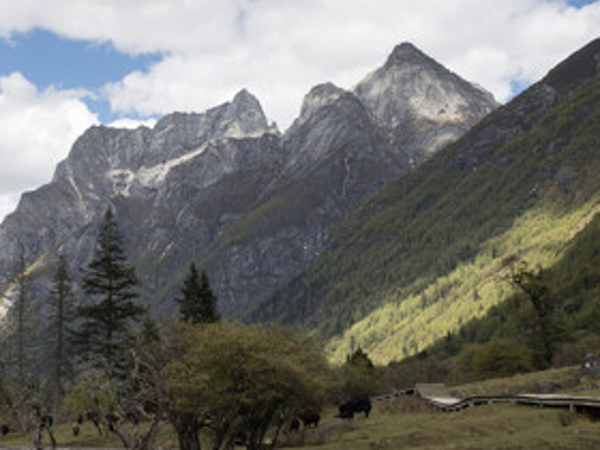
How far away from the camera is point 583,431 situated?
210 ft

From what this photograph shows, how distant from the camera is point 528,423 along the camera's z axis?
7219 centimetres

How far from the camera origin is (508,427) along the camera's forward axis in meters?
71.1

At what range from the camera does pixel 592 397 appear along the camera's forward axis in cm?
7349

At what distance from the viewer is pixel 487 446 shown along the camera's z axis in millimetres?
64876

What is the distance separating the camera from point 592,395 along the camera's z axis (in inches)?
3064

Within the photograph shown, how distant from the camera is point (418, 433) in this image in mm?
72592
